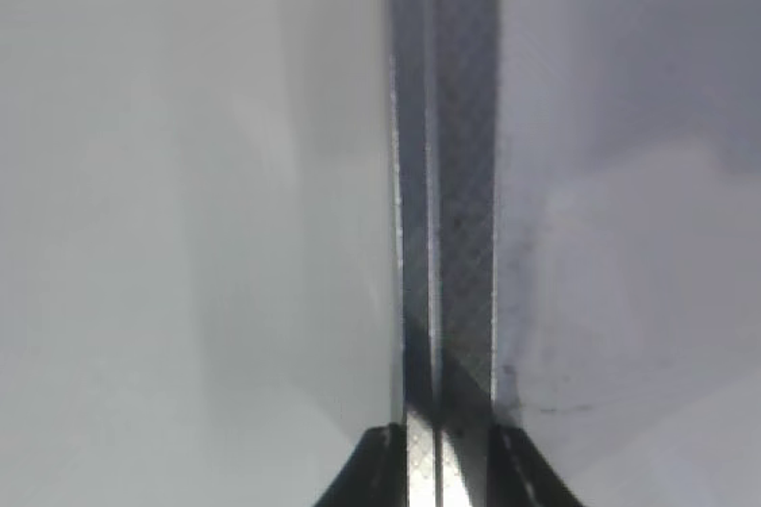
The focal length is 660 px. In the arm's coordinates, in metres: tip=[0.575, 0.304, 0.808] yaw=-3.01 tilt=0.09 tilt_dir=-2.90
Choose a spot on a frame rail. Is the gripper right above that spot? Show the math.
Frame rail: at (435, 271)
Going straight down, the gripper lands at: (444, 472)
Offset right in the image ≈ -0.002 m
Offset up in the image ≈ 0.039 m
Image right, in the arm's axes = (cos(yaw), sin(yaw)) = (cos(-3.01), sin(-3.01)) = (-0.991, -0.131)
Image up, in the arm's axes = (-sin(yaw), cos(yaw)) = (0.131, -0.991)
Move = offset right × image right + offset up × image up = -0.002 × (-0.991, -0.131) + 0.039 × (0.131, -0.991) = (0.007, -0.038) m
New position = tip + move = (0.575, 0.304) + (0.007, -0.038) = (0.582, 0.266) m
Length of the move = √(0.007² + (-0.038)²) = 0.039 m
Lined up (within 0.02 m)? 0.039 ≥ 0.02, so no
